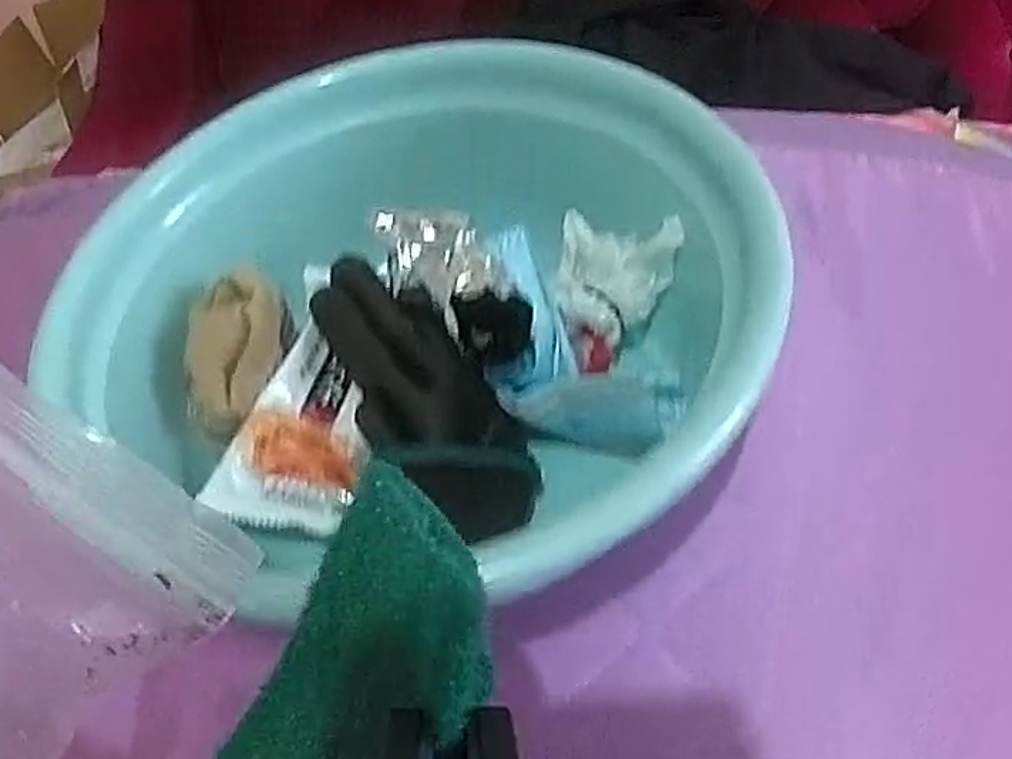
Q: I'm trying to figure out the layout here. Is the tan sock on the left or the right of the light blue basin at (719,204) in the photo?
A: left
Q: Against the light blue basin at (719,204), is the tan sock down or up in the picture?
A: down
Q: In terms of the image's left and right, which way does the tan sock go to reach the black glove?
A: right
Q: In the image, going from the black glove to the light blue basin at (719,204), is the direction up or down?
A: up
